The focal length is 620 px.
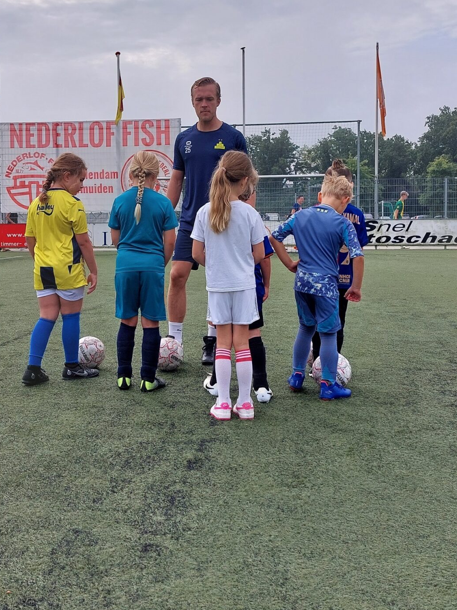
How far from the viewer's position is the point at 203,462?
120 inches

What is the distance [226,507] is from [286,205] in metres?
18.7

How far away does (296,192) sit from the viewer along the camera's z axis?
68.0ft

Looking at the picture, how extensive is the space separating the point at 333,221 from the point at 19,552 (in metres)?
2.76

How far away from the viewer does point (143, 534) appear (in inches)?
92.1

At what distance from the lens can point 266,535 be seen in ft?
7.68

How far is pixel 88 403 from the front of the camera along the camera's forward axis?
3997 mm

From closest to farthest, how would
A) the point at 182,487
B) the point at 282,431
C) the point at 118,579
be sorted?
the point at 118,579 → the point at 182,487 → the point at 282,431

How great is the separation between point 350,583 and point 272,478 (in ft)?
2.72

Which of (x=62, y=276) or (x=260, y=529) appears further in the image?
(x=62, y=276)

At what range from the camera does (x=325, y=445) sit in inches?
129

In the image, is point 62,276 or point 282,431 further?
point 62,276

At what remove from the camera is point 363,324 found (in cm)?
699

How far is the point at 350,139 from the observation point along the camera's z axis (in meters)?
21.2

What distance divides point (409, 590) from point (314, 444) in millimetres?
1278

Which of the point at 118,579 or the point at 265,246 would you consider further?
the point at 265,246

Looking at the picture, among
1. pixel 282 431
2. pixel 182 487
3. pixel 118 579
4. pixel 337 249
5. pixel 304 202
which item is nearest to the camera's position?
pixel 118 579

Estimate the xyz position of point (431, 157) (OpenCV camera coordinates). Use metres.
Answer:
(22.25, -16.24, 67.38)

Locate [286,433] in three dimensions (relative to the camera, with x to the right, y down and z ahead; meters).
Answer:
(0.32, 0.70, 3.45)

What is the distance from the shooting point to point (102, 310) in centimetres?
800

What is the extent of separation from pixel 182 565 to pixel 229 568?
0.16 m

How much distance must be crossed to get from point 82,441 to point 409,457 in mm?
1668

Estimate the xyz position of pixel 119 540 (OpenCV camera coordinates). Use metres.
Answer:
(-0.40, 0.85, 2.29)
